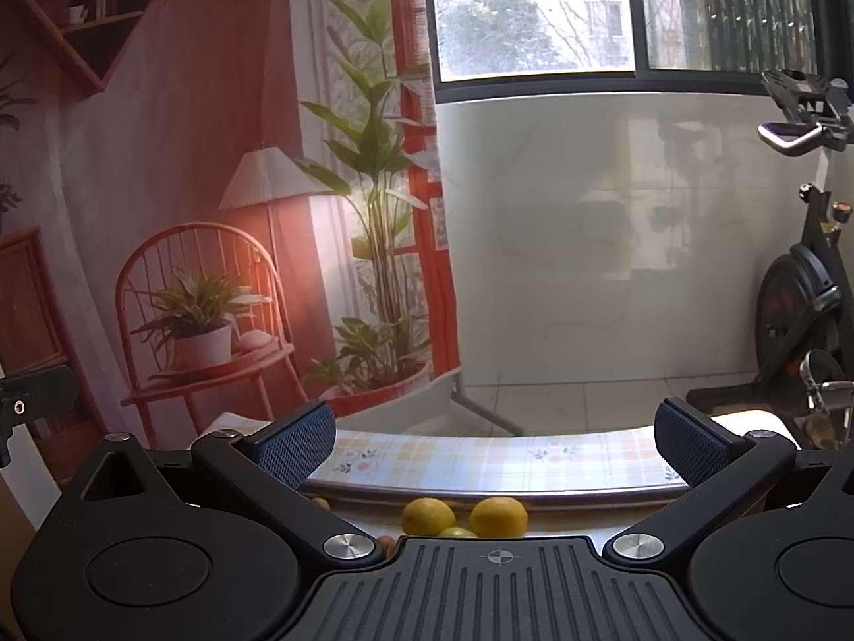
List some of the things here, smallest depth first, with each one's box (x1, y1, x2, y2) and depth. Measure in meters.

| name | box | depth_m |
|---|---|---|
| yellow lemon | [469, 497, 528, 539] | 0.486 |
| yellow lemon | [402, 498, 456, 537] | 0.486 |

